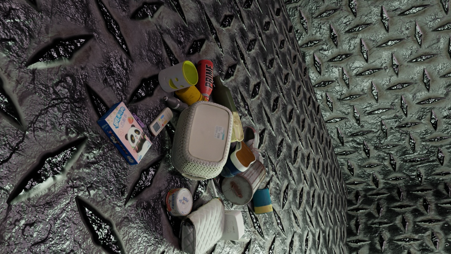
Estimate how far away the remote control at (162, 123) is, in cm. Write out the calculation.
Edge pixels: (171, 110), (151, 132)
Real size across the line of sight: about 9.5 cm
Size in the image = sqrt((171 - 151)^2 + (132 - 110)^2) = 30 px
Focal length: about 320 px
Distance = focal length * real size / size in the image = 320 * 9.5 / 30 = 101.3 cm
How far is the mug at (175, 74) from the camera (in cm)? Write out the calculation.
Edge pixels: (158, 82), (197, 70)
Real size across the line of sight: about 13.3 cm
Size in the image = sqrt((197 - 158)^2 + (82 - 70)^2) = 41 px
Distance = focal length * real size / size in the image = 320 * 13.3 / 41 = 103.8 cm
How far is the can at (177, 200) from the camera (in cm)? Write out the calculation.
Edge pixels: (179, 187), (179, 216)
Real size across the line of sight: about 8.8 cm
Size in the image = 216 - 187 = 29 px
Distance = focal length * real size / size in the image = 320 * 8.8 / 29 = 97.1 cm
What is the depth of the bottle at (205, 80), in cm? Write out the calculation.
Edge pixels: (207, 59), (206, 100)
Real size across the line of sight: about 15.9 cm
Size in the image = sqrt((207 - 206)^2 + (100 - 59)^2) = 41 px
Distance = focal length * real size / size in the image = 320 * 15.9 / 41 = 124.1 cm
